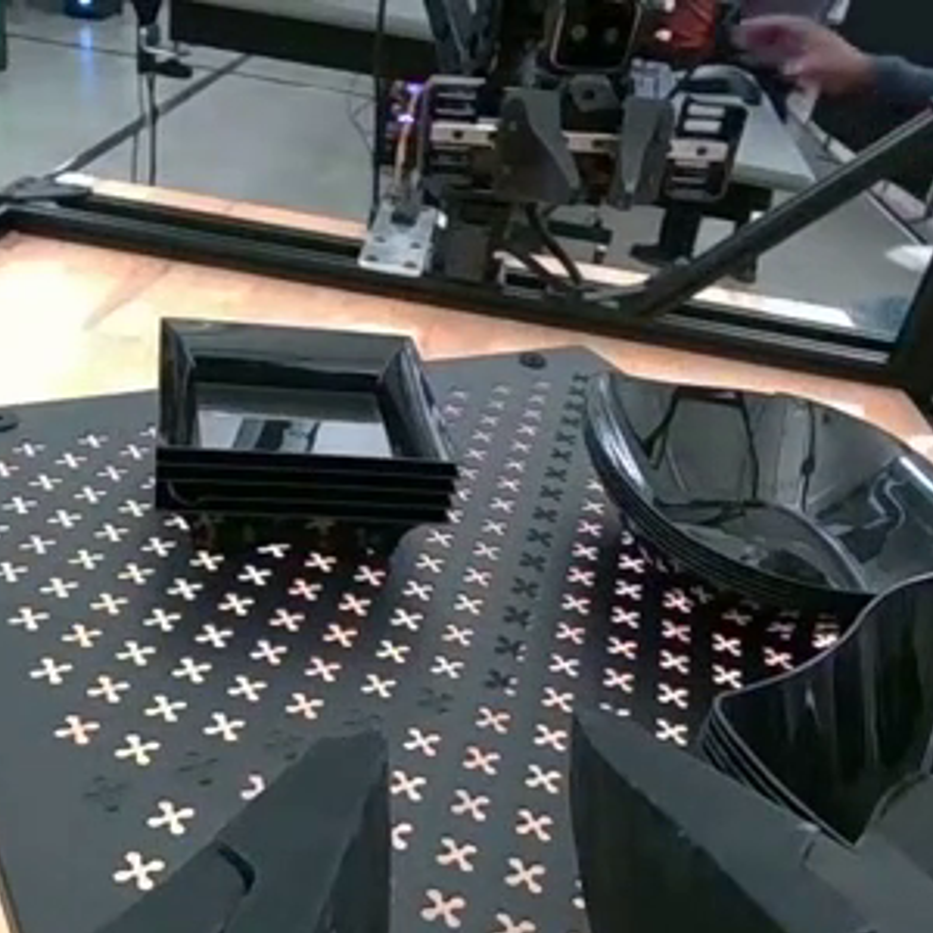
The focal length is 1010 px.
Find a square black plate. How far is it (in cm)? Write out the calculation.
Location: (287, 399)
Edges: (162, 391), (429, 407)
Apparent size = √((429 - 162)² + (407 - 391)²) = 267 px
Real size ≈ 6.1 cm
Depth = focal length · real size / apparent size = 1010 · 6.1 / 267 = 23.1 cm
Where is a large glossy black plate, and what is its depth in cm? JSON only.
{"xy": [785, 502], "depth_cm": 24.5}
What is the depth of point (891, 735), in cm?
18.1
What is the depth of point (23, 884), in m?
0.149
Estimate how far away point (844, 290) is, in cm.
90.6
